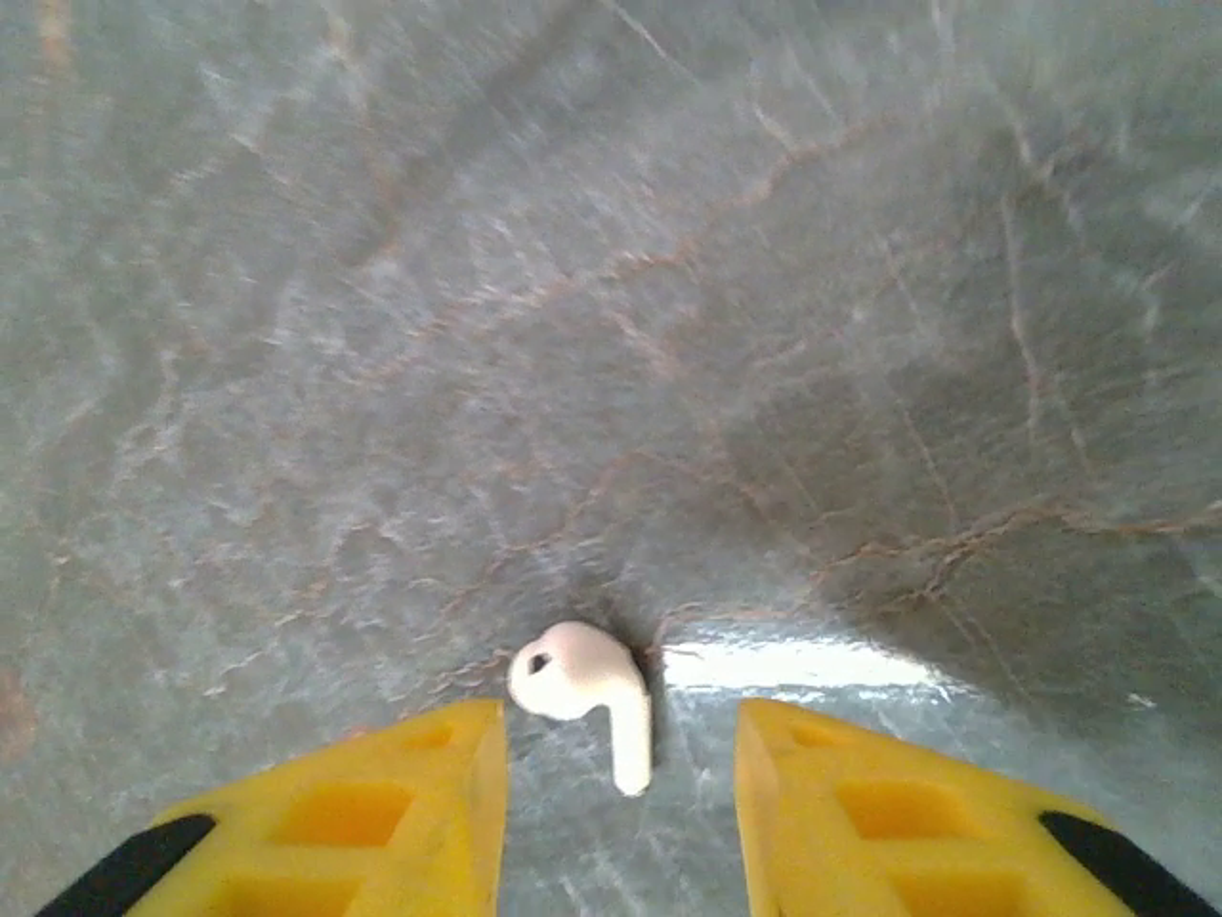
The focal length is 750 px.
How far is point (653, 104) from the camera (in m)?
0.098
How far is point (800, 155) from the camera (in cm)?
9.1
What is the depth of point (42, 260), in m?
0.183
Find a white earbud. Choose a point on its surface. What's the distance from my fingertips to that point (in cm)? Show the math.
Where the fingertips would meet: pixel (621, 733), depth: about 9.3 cm
White earbud: pixel (575, 669), depth: about 11.6 cm
Forward = object depth - fingertip depth = 11.6 - 9.3 = 2.3 cm
Right of the fingertips: about -0.7 cm
Down from the fingertips: about -0.2 cm
Straight-line distance = sqrt(forward^2 + right^2 + down^2) = sqrt(2.3^2 + (-0.7)^2 + (-0.2)^2) = 2.4 cm
